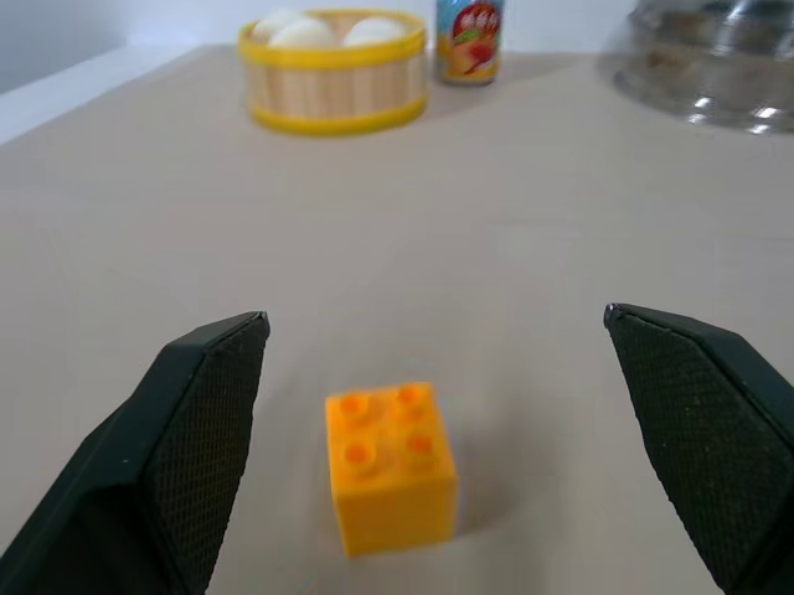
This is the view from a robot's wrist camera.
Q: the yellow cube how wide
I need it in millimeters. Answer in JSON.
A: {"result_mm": 32}
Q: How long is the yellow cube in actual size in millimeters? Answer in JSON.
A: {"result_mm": 47}
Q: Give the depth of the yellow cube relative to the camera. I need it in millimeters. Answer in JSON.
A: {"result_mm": 127}
